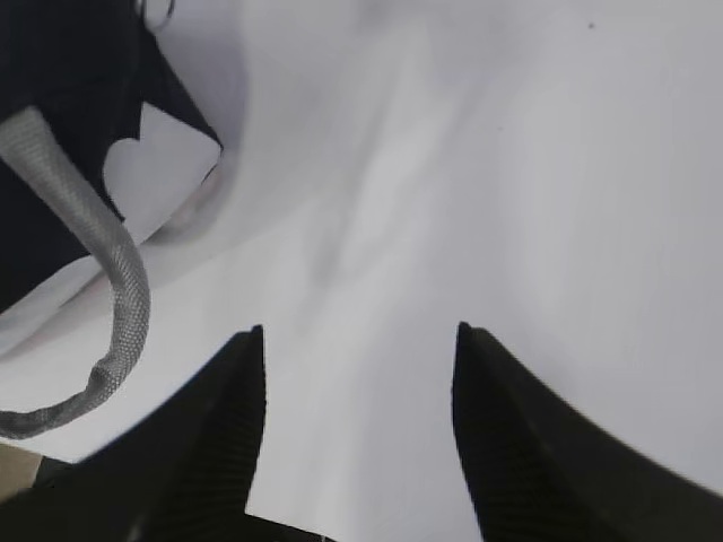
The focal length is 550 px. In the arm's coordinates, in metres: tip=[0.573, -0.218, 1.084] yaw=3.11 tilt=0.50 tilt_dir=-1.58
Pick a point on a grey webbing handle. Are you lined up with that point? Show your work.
Grey webbing handle: pixel (31, 151)
Where the gripper would land: (356, 313)
Offset right in the picture ≈ -0.130 m
Offset up in the picture ≈ 0.073 m
Picture right, in the arm's axes = (cos(yaw), sin(yaw)) = (cos(3.11), sin(3.11)) = (-1.000, 0.032)
Picture up, in the arm's axes = (-sin(yaw), cos(yaw)) = (-0.032, -1.000)
Move = offset right × picture right + offset up × picture up = -0.130 × (-1.000, 0.032) + 0.073 × (-0.032, -1.000) = (0.128, -0.077) m
Target = tip + move = (0.573, -0.218) + (0.128, -0.077) = (0.701, -0.295) m
Length of the move = √(0.128² + (-0.077)²) = 0.149 m
Lined up (within 0.02 m)? 0.149 ≥ 0.02, so no
